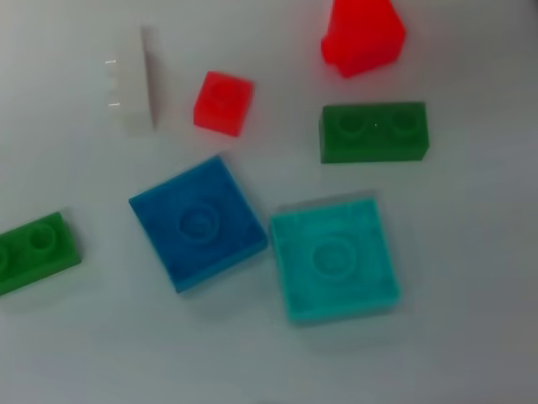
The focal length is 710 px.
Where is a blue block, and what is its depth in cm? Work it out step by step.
Position in the image: (198, 220)
Edges: (176, 177), (224, 268)
Apparent size = √((224 − 176)² + (268 − 177)²) = 103 px
Physical size ≈ 3.3 cm
Distance from the camera = focal length × physical size ÷ apparent size = 710 × 3.3 ÷ 103 = 22.7 cm
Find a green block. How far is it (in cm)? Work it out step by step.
Position in the image: (14, 259)
Edges: (12, 229), (33, 281)
Apparent size = √((33 − 12)² + (281 − 229)²) = 56 px
Physical size ≈ 1.7 cm
Distance from the camera = focal length × physical size ÷ apparent size = 710 × 1.7 ÷ 56 = 21.6 cm
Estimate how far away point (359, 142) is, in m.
0.223
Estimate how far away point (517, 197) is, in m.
0.223
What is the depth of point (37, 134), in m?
0.244
